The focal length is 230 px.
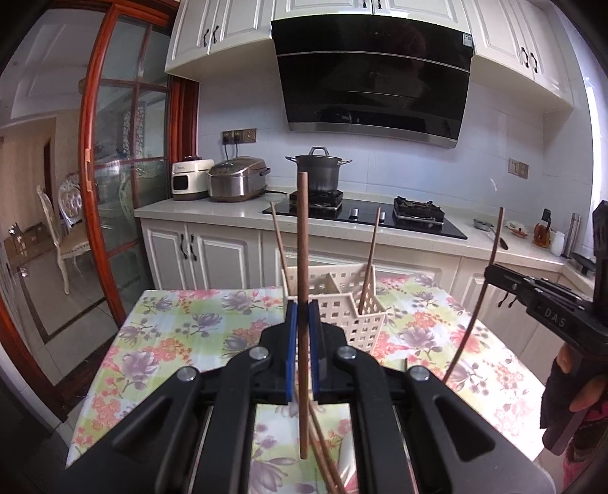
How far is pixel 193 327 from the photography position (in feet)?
1.362

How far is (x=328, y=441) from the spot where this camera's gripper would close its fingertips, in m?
0.232

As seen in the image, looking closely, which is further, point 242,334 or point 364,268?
point 242,334

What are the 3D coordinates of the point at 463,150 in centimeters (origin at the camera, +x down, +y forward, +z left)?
(-56.3, 100.2, -90.5)

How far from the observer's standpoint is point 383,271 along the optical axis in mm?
796

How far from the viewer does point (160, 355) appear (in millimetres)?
333

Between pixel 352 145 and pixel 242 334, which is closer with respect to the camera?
pixel 242 334

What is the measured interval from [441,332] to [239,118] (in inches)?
59.62

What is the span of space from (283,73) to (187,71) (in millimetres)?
685

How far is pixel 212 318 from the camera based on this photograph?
450mm

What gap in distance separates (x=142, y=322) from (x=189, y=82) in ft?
5.379

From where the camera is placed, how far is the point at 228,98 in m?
1.255

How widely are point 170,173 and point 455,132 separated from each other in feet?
5.777

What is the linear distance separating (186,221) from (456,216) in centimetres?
135.7

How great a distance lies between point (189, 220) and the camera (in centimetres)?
93.3

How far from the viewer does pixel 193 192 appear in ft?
3.791

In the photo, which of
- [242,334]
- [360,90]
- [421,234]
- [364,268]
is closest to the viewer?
[364,268]

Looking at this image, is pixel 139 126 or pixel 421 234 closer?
pixel 421 234

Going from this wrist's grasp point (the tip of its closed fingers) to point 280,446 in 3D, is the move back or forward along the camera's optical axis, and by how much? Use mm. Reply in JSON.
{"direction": "forward", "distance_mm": 85}

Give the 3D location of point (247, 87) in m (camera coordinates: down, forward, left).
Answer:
(-1.036, 1.197, 0.354)

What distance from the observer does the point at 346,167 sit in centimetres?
124.3

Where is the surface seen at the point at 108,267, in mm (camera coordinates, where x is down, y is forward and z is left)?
(97, 975, 1084)

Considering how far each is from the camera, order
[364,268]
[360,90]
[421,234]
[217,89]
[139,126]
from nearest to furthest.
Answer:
[364,268] < [421,234] < [360,90] < [139,126] < [217,89]

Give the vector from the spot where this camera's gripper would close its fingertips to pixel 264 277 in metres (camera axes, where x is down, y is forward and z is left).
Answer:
(0.078, 0.821, 0.158)

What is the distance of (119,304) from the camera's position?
106.5 cm

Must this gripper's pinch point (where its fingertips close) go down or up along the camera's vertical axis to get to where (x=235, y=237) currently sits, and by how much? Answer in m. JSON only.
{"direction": "up", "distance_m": 0.086}

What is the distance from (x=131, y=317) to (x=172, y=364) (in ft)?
0.625
